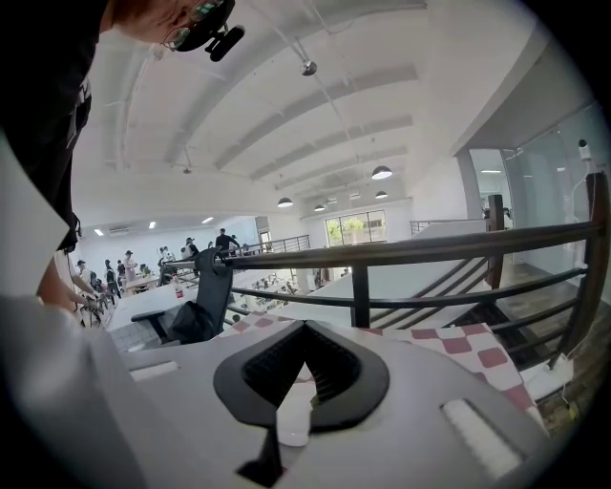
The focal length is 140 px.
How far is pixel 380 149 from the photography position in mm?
3534

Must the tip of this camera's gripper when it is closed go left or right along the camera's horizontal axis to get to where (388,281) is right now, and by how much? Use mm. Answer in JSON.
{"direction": "right", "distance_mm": 1059}

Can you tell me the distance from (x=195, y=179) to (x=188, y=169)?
2.711ft

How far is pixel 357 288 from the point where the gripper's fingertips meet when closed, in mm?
493

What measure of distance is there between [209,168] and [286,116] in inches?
97.97

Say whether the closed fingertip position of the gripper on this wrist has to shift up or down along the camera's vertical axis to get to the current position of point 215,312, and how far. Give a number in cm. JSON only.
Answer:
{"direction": "down", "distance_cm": 31.3}

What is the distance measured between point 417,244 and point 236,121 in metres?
3.645

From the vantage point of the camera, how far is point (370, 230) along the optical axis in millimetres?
5279

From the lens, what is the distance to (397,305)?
1.546 ft

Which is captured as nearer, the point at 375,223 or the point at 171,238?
the point at 171,238

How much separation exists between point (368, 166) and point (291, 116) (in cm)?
305.3

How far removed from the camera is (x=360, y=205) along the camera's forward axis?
5294 mm

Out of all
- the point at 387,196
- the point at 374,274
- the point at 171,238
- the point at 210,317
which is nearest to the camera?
the point at 210,317

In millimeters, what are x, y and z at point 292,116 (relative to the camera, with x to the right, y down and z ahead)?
(-272, -2718, 2371)

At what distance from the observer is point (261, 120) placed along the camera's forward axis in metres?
2.431

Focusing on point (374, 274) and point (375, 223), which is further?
point (375, 223)

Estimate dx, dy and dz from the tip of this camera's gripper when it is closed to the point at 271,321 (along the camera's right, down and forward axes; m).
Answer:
(-0.149, 0.284, 0.504)

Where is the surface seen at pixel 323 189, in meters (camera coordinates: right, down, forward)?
(0.674, -2.260, 5.372)

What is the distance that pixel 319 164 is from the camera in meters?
4.311

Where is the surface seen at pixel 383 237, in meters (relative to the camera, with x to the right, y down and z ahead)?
(2.948, -0.394, 5.115)

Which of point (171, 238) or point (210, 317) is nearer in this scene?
point (210, 317)

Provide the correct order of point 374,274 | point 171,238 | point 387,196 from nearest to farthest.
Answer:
point 374,274
point 171,238
point 387,196

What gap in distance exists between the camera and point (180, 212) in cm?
295.5

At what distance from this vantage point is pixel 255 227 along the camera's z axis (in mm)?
5372

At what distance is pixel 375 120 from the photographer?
101.23 inches

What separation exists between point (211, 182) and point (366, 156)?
185.44 inches

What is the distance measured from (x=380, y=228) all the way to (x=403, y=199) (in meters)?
1.375
